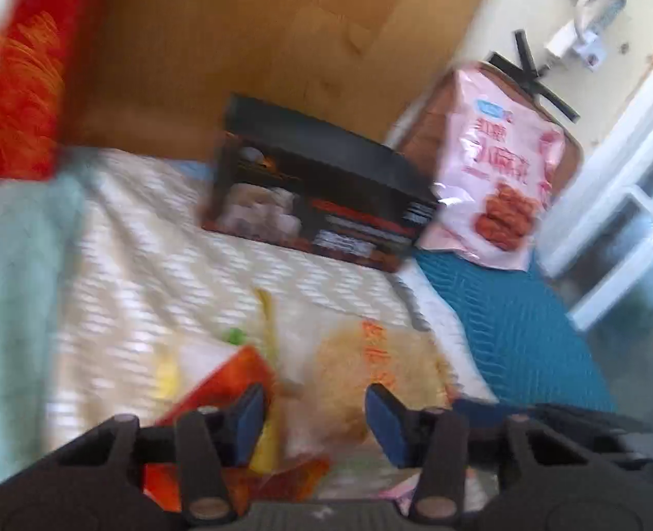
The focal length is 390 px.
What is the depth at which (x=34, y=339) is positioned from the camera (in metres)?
0.158

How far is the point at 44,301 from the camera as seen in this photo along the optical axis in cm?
17.6

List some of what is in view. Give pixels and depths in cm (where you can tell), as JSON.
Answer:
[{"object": "red packet", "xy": [230, 382]}, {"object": "patterned bedspread", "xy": [142, 279], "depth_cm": 22.1}, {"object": "large pink snack bag", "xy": [498, 176], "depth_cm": 40.8}, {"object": "round cake", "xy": [379, 361]}]

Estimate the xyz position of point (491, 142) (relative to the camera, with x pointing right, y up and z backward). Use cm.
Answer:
(18.6, 14.3, -39.7)

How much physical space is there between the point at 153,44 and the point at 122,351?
0.276 metres

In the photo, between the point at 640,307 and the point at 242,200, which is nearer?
the point at 242,200

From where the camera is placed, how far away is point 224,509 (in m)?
0.056

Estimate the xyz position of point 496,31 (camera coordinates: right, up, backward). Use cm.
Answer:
(20.5, 29.1, -37.5)

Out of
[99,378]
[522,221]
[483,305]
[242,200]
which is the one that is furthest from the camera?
[522,221]

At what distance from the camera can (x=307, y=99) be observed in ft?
1.280

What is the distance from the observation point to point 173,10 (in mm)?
270

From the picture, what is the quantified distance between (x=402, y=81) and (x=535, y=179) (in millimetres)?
208

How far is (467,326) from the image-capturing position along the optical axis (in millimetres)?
351

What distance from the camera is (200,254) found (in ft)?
0.867

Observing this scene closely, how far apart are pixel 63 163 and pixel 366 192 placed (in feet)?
0.845

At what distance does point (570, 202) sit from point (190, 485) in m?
0.772

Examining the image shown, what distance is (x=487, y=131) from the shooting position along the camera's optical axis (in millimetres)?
393

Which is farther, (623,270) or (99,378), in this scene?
(623,270)
